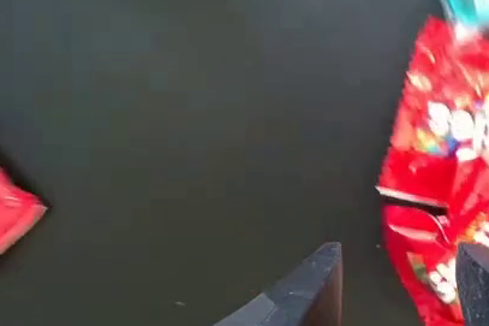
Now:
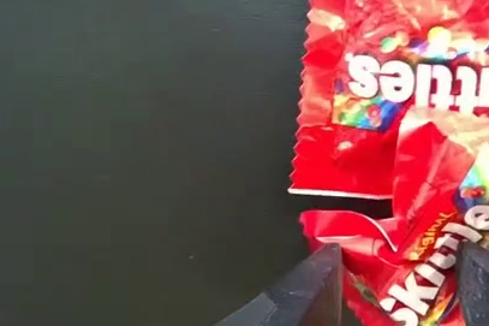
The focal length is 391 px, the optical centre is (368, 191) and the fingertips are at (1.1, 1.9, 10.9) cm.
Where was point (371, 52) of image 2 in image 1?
[447, 104]
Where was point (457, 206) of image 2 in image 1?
out of view
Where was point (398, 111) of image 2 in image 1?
[460, 145]
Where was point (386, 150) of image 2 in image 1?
[448, 171]
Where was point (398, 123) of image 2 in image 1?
[459, 152]
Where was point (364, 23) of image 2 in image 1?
[444, 86]
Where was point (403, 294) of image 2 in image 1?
[446, 271]
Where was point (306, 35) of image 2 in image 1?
[402, 88]
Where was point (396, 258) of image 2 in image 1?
[447, 243]
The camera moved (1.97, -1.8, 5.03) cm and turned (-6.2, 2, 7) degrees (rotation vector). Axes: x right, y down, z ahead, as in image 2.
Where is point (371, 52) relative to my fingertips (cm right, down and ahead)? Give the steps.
Same point in image 1: (447, 104)
Lens distortion: small
Without the rotation = (447, 104) rotated by (6.2, -2, -7) degrees = (421, 51)
Parallax in x = 421 − 371 = 50 px
Pixels from centre = 421 − 368 = 53 px
Depth = (focal length × move right − pixels from centre × move ahead) ÷ parallax = (391 × 1.97 − 53 × 5.03) ÷ 50 = (770.27 − 266.59) ÷ 50 = 503.68 ÷ 50 = 10.1 cm
Right of the camera = (x − centre x) × depth ÷ focal length = (371 − 368) × 10.1 ÷ 391 = 0.1 cm
Down from the camera = (y − centre y) × depth ÷ focal length = (52 − 191) × 10.1 ÷ 391 = -3.6 cm
From the fingertips = (right, down, depth) − fingertips = (0.1, -3.6, 10.1) − (1.1, 1.9, 10.9) = (-1.0, -5.5, -0.8) cm
Between the fingers? no
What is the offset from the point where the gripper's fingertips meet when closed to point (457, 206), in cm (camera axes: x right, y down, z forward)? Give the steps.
Same point in image 1: out of view, so can't triangulate
Depth by eye ≈ 9.8 cm
Right of the camera = (x − centre x) × depth ÷ focal length = (457 − 368) × 9.8 ÷ 391 = 2.2 cm
Down from the camera = (y − centre y) × depth ÷ focal length = (206 − 191) × 9.8 ÷ 391 = 0.4 cm
From the fingertips = (right, down, depth) − fingertips = (2.2, 0.4, 9.8) − (1.1, 1.9, 10.9) = (1.1, -1.5, -1.1) cm
Between the fingers? maybe
